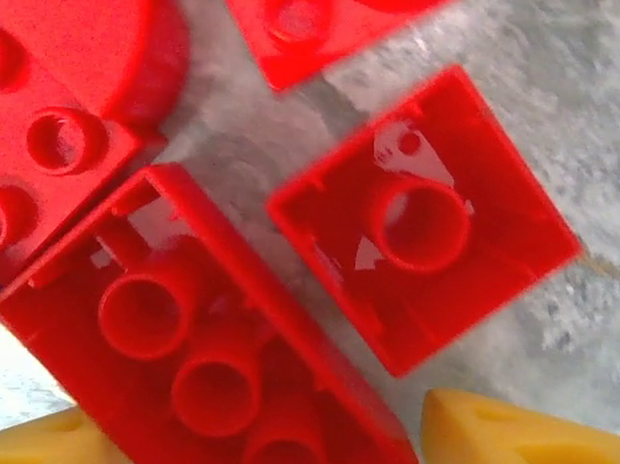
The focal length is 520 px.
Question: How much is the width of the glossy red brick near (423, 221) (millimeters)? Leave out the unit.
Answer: 31

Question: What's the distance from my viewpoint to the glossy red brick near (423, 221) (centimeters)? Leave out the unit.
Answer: 8.0

